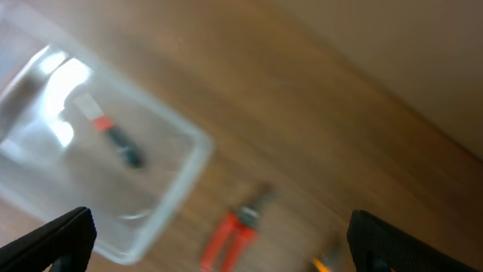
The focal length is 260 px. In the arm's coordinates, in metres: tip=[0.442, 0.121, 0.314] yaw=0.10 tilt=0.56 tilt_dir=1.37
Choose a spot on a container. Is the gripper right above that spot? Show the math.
Container: pixel (45, 155)
Where the gripper would land: (185, 168)
Error right in the picture ≈ -0.210 m
Error up in the picture ≈ 0.019 m
Picture right, in the arm's axes = (cos(yaw), sin(yaw)) = (cos(0.10), sin(0.10)) = (0.995, 0.100)
Picture up, in the arm's axes = (-sin(yaw), cos(yaw)) = (-0.100, 0.995)
Move = error right × picture right + error up × picture up = -0.210 × (0.995, 0.100) + 0.019 × (-0.100, 0.995) = (-0.211, -0.002) m
Goal = tip + move = (0.442, 0.121) + (-0.211, -0.002) = (0.231, 0.119) m
Length of the move = √((-0.211)² + (-0.002)²) = 0.211 m
Lined up (within 0.02 m)? 0.211 ≥ 0.02, so no
